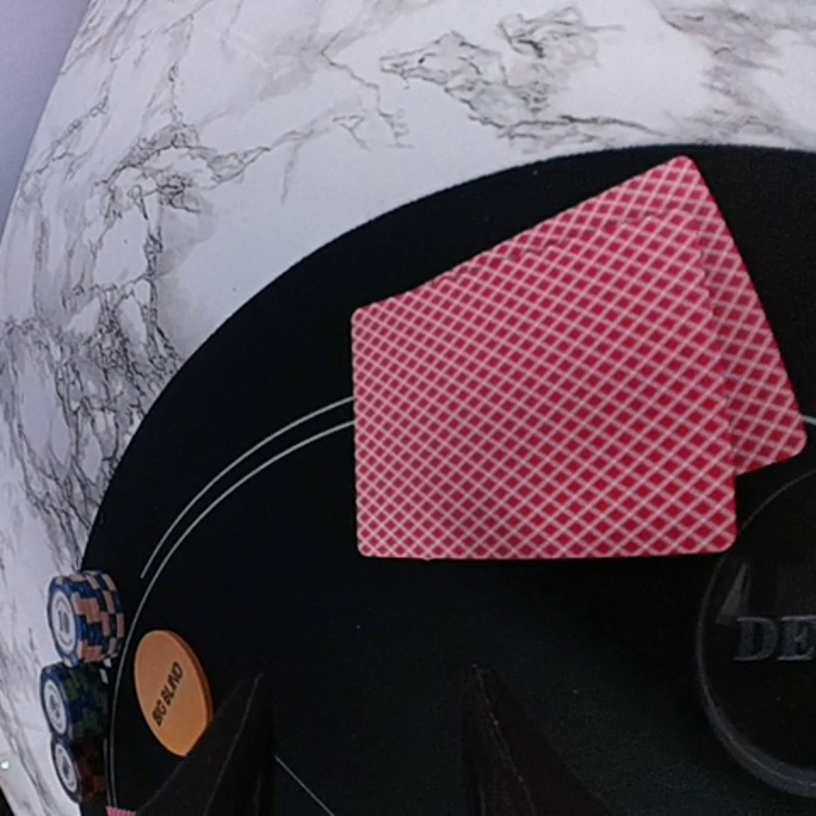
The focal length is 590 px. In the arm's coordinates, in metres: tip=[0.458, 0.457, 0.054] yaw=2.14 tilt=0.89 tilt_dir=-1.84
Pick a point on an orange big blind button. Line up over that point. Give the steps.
Orange big blind button: pixel (169, 679)
Spot straight below the gripper: (471, 655)
Gap right in the picture ≈ -0.119 m
Gap up in the picture ≈ -0.031 m
Picture right, in the arm's axes = (cos(yaw), sin(yaw)) = (cos(2.14), sin(2.14)) = (-0.539, 0.842)
Picture up, in the arm's axes = (-sin(yaw), cos(yaw)) = (-0.842, -0.539)
Move = gap right · picture right + gap up · picture up = -0.119 · (-0.539, 0.842) + (-0.031) · (-0.842, -0.539) = (0.090, -0.083) m
Target = tip + move = (0.458, 0.457) + (0.090, -0.083) = (0.548, 0.374) m
Length of the move = √(0.090² + (-0.083)²) = 0.122 m
Lined up before the move (within 0.02 m)? 0.122 ≥ 0.02, so no
